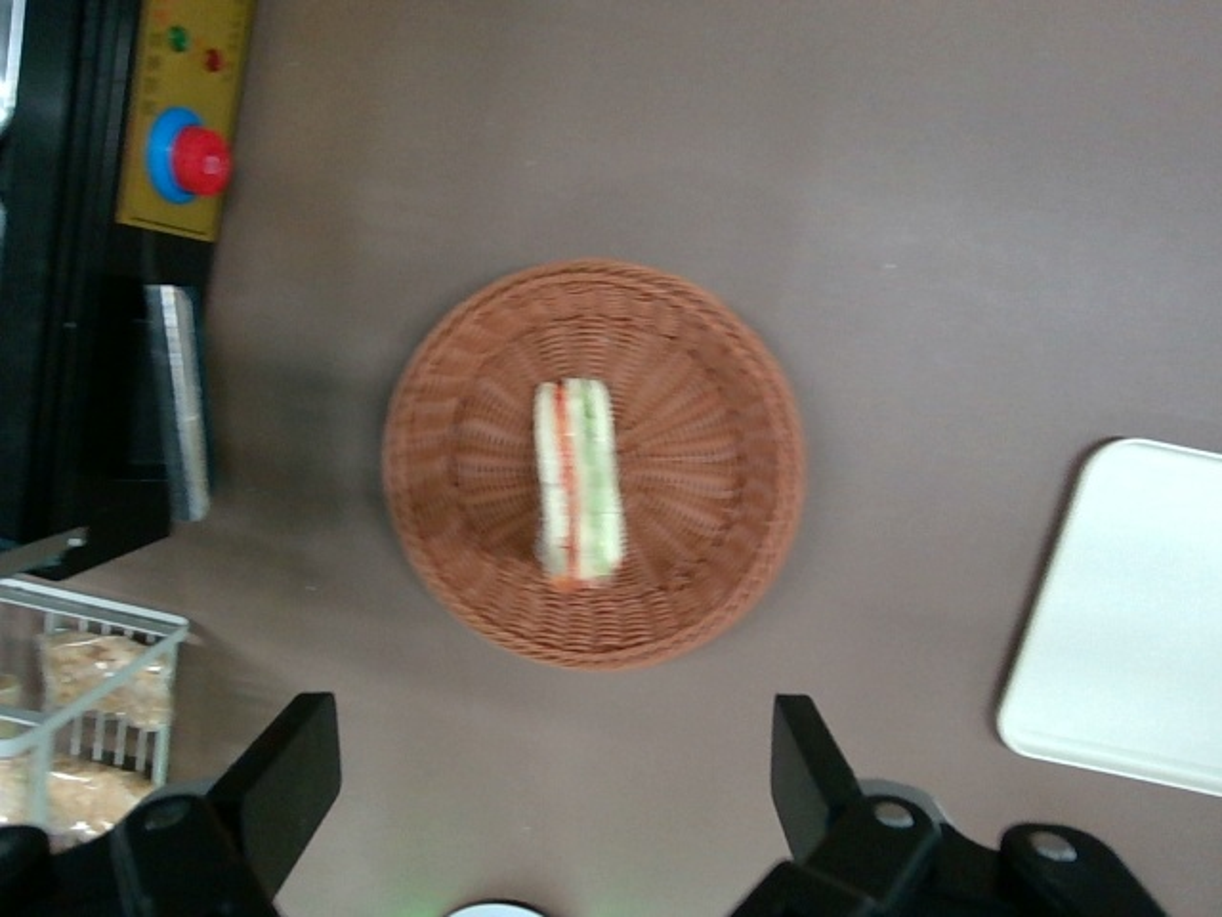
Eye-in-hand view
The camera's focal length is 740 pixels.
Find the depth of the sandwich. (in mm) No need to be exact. 489
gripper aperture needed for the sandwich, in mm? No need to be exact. 52
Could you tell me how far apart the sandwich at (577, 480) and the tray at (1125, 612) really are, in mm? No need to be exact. 436
